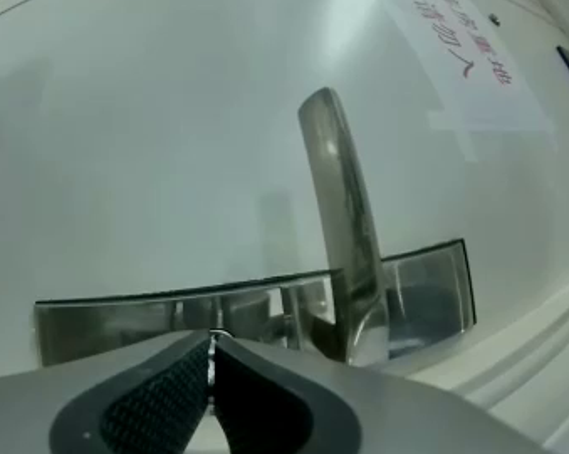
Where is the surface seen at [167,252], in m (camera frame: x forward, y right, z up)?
(0.156, -0.077, -0.018)

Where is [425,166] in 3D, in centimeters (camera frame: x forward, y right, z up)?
(20.7, 12.1, 4.9)

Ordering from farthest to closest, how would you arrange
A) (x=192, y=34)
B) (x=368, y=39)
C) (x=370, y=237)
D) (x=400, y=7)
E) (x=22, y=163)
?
(x=400, y=7)
(x=368, y=39)
(x=192, y=34)
(x=22, y=163)
(x=370, y=237)

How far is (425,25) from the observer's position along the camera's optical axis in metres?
0.25

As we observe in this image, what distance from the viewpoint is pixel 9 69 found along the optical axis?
5.81 inches

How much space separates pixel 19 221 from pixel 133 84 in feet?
0.51

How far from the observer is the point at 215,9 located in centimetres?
20.4

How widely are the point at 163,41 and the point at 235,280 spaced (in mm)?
230

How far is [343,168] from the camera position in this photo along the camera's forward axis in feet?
0.37

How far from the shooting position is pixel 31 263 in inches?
5.17

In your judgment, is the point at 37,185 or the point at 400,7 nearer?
the point at 37,185

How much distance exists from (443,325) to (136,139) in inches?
10.69

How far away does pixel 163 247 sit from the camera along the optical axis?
0.16 m

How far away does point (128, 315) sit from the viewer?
0.14m

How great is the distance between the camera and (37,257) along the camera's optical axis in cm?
13.4

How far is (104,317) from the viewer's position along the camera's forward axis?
0.432 ft

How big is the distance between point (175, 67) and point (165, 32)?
0.180ft

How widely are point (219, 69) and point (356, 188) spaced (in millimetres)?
167

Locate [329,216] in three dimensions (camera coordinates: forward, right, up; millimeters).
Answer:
(116, 20, 4)

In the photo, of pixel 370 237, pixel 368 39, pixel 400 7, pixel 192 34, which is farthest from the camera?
pixel 400 7

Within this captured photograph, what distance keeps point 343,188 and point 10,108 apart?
0.31 metres

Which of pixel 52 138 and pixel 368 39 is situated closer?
pixel 52 138
